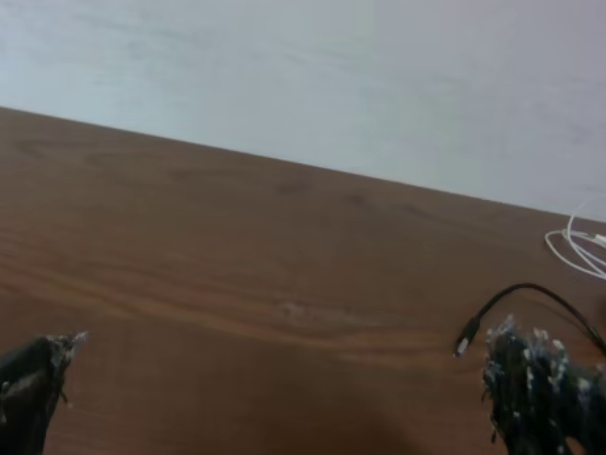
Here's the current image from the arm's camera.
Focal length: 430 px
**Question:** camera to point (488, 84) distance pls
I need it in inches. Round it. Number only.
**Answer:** 22

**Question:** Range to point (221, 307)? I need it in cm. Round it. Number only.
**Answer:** 34

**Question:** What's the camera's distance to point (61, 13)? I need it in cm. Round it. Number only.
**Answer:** 52

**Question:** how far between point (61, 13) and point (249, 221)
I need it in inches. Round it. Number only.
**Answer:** 15

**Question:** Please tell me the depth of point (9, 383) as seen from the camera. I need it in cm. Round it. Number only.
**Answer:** 8

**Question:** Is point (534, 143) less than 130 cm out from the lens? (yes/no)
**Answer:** Yes.

